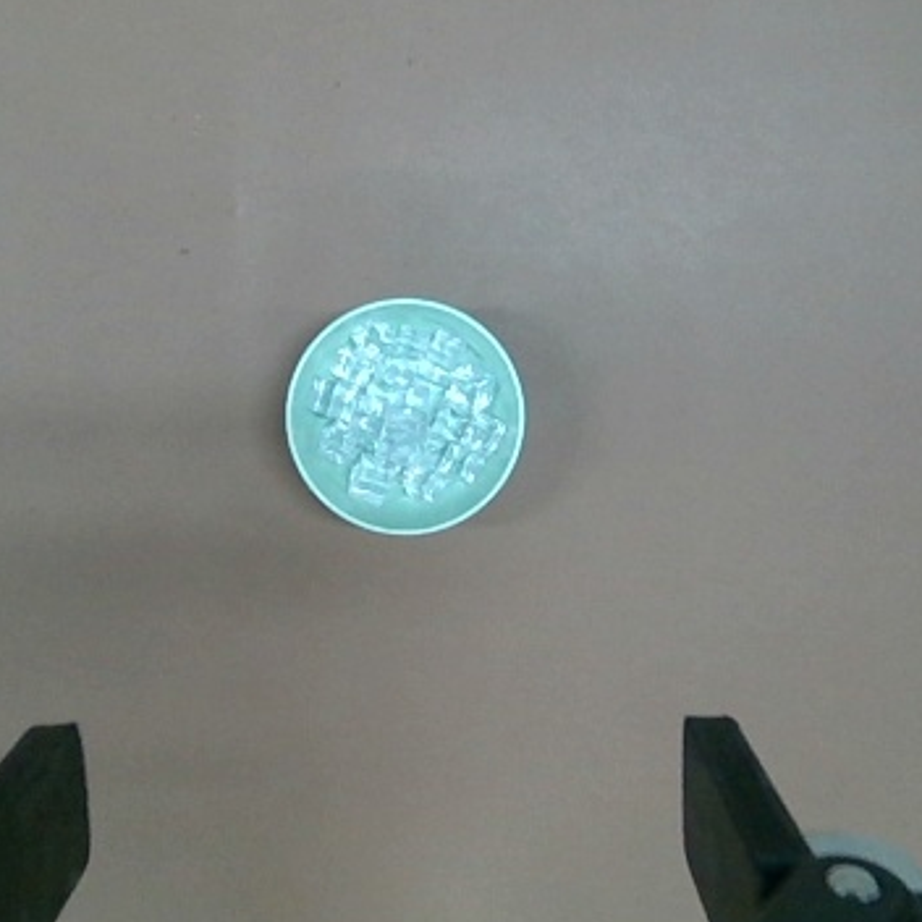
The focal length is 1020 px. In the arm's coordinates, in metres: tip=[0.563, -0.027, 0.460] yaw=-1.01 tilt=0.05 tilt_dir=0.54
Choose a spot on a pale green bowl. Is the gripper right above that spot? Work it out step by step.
Pale green bowl: at (459, 501)
Where the gripper would land: (425, 420)
Gap right in the picture ≈ 0.019 m
Gap up in the picture ≈ -0.046 m
Picture right, in the arm's axes = (cos(yaw), sin(yaw)) = (cos(-1.01), sin(-1.01)) = (0.532, -0.847)
Picture up, in the arm's axes = (-sin(yaw), cos(yaw)) = (0.847, 0.532)
Move = gap right · picture right + gap up · picture up = 0.019 · (0.532, -0.847) + (-0.046) · (0.847, 0.532) = (-0.029, -0.041) m
Goal = tip + move = (0.563, -0.027) + (-0.029, -0.041) = (0.534, -0.068) m
Distance to move = √((-0.029)² + (-0.041)²) = 0.050 m
Lined up (within 0.02 m)? 0.050 ≥ 0.02, so no
